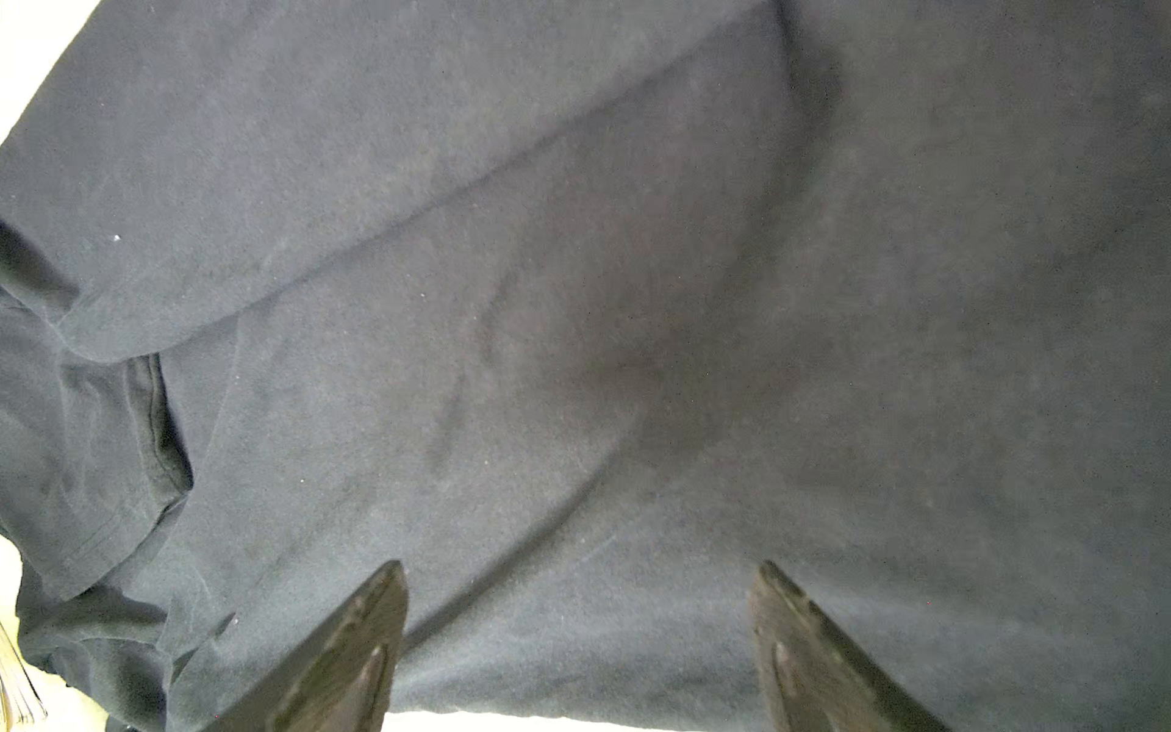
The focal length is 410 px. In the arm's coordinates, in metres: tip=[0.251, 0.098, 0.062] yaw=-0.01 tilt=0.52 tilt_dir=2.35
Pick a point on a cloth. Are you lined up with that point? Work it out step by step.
Cloth: pixel (579, 306)
Spot straight below the gripper: (628, 507)
Offset right in the picture ≈ -0.017 m
Offset up in the picture ≈ 0.063 m
Picture right, in the arm's axes = (cos(yaw), sin(yaw)) = (cos(-0.01), sin(-0.01)) = (1.000, -0.010)
Picture up, in the arm's axes = (-sin(yaw), cos(yaw)) = (0.010, 1.000)
Move = offset right × picture right + offset up × picture up = -0.017 × (1.000, -0.010) + 0.063 × (0.010, 1.000) = (-0.016, 0.063) m
Target = tip + move = (0.251, 0.098) + (-0.016, 0.063) = (0.235, 0.161) m
Distance to move = √((-0.016)² + 0.063²) = 0.065 m
Lined up (within 0.02 m)? 0.065 ≥ 0.02, so no
